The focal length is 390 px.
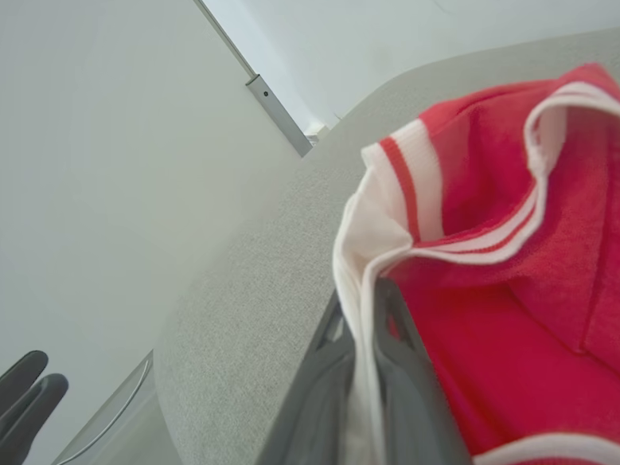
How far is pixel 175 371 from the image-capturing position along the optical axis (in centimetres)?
41.1

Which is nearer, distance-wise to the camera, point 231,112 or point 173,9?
point 173,9

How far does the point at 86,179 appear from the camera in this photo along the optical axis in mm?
835

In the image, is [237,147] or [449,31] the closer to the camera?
[449,31]

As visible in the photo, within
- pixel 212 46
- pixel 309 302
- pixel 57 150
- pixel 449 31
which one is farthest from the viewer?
pixel 212 46

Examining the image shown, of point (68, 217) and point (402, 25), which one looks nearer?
point (402, 25)

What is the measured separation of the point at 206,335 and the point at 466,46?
1.769 feet

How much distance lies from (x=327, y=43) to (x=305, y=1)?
7.9 cm

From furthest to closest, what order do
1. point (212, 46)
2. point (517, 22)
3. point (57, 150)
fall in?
point (212, 46) > point (57, 150) > point (517, 22)

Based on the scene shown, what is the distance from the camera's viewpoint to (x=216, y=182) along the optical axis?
1.055 meters

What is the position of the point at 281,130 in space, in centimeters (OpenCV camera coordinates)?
(-7.4, -27.2, 112.0)

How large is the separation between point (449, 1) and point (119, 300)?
2.659 ft

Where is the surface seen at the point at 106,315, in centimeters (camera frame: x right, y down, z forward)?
(-41.2, 17.3, 85.3)

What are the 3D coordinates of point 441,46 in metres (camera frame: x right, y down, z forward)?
(0.205, -0.292, 0.621)

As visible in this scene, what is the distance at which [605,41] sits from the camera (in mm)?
305

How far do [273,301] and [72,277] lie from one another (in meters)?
0.640

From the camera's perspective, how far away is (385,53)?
72.1cm

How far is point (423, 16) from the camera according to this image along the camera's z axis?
61.1 cm

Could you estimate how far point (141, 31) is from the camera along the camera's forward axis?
0.881 metres

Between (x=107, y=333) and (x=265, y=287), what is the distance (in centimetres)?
59.7

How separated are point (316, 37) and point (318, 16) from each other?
51 mm

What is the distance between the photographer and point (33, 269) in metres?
0.802

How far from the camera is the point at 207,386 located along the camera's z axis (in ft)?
1.112
